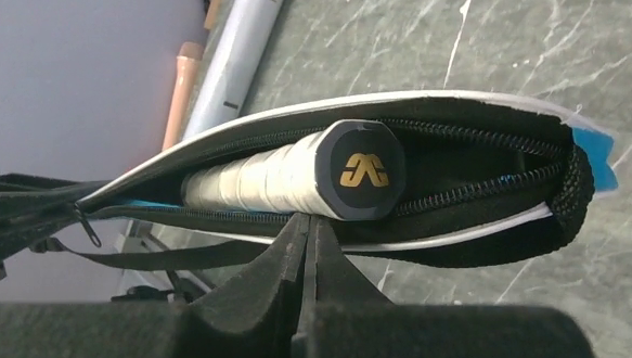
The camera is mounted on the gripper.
> Please tell me the depth of the white tube at pixel (x=240, y=46) as seen from the camera.
It's 0.672 meters away.
> Is point (x=43, y=88) more remote from the camera than the white racket handle at pixel (x=272, y=176)? (Y/N)
Y
> Of the two, point (x=629, y=109) and point (x=38, y=348), which is closest to the camera?
Pretty sure it's point (x=38, y=348).
> Is point (x=427, y=325) farther from the camera than point (x=41, y=49), or is it the other way around?
Point (x=41, y=49), I'd say.
> Quick one: depth of point (x=146, y=79)?
Somewhere near 0.831 meters.
